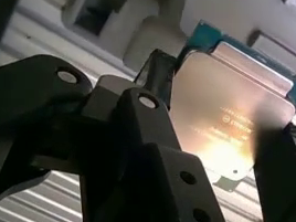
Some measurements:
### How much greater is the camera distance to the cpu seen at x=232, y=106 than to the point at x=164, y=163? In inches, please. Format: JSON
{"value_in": 2.0}

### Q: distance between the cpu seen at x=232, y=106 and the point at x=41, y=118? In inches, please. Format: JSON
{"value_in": 2.5}

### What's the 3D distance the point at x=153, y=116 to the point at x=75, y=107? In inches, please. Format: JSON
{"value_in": 0.7}

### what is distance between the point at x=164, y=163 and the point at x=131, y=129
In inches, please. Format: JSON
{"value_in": 0.6}

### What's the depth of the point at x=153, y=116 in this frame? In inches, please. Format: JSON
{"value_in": 4.1}

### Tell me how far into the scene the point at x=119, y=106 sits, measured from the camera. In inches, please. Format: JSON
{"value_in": 4.3}

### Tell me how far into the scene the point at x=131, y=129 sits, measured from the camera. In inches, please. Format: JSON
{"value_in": 3.9}

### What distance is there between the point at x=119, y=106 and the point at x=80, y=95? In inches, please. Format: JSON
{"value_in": 0.4}

